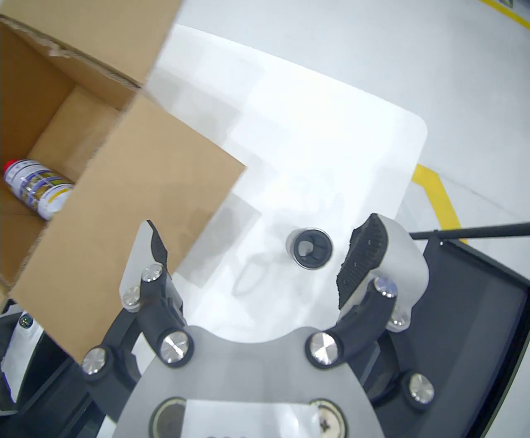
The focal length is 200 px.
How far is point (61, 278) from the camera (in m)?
0.17
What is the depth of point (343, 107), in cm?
33.4
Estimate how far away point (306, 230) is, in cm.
23.4
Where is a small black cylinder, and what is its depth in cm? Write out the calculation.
Pixel: (311, 249)
Endpoints: (296, 261), (324, 232)
Size in the image = sqrt((324 - 296)^2 + (261 - 232)^2) = 40 px
Actual size ≈ 4.9 cm
Distance = focal length * actual size / size in the image = 200 * 4.9 / 40 = 24.5 cm
